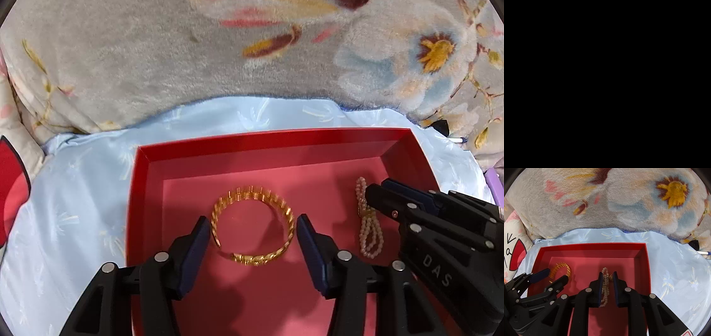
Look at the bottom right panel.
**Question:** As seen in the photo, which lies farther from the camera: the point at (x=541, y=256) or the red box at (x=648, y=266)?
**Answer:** point at (x=541, y=256)

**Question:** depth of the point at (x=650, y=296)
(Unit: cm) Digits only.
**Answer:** 6.5

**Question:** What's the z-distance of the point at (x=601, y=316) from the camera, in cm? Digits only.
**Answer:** 11.0

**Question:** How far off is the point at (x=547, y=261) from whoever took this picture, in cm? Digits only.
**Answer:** 17.7

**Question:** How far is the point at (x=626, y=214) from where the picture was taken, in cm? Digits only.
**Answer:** 15.2

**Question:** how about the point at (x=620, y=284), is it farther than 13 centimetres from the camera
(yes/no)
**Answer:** no

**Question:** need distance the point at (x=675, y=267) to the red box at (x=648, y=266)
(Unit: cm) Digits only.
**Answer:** 8.9

